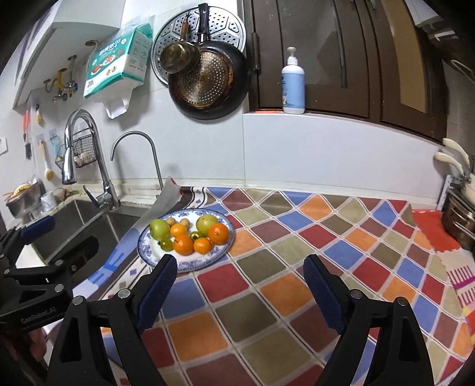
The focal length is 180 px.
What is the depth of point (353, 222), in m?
0.409
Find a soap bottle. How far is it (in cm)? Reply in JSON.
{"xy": [292, 73], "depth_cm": 35.3}
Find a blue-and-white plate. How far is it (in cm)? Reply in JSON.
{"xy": [149, 249], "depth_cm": 34.7}
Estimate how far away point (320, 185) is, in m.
0.476
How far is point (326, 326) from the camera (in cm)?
19.6
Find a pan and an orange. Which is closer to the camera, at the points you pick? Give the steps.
Pan: at (210, 91), depth: about 38.0 cm
Orange: at (218, 232), depth: about 34.5 cm
Depths: 34.5 < 38.0
Closer: orange
